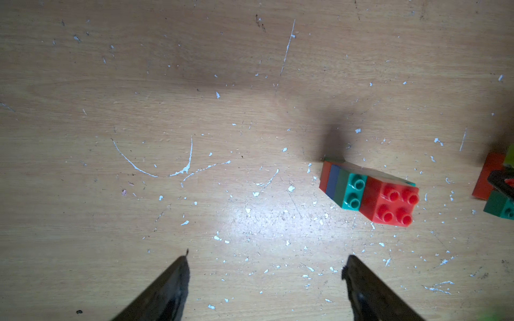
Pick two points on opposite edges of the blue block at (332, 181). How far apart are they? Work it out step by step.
Actual span ≈ 3.2 cm
Opposite edges: (329, 197), (336, 165)
Apparent span = √((336 - 329)² + (197 - 165)²) = 33 px
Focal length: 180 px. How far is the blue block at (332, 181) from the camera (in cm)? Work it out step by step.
Distance from the camera = focal length × actual span / apparent span = 180 × 3.2 / 33 = 17.5 cm
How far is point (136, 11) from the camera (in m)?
0.203
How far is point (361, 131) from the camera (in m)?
0.247
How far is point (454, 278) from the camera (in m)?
0.307
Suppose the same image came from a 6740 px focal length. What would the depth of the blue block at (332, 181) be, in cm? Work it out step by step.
Distance from the camera = focal length × actual span / apparent span = 6740 × 3.2 / 33 = 653.6 cm
